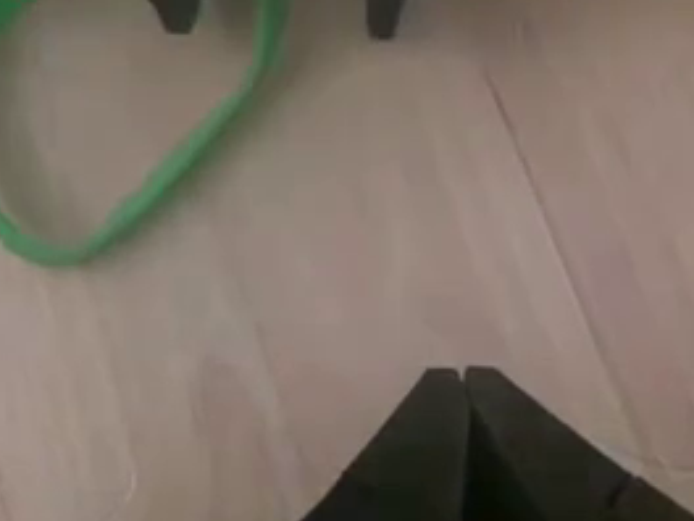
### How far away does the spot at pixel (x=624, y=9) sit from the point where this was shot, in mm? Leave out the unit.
133

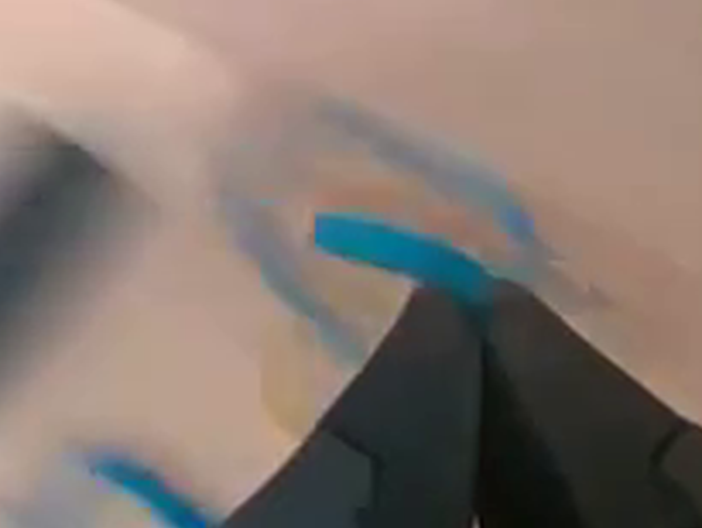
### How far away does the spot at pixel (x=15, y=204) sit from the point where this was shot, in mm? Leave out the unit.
205

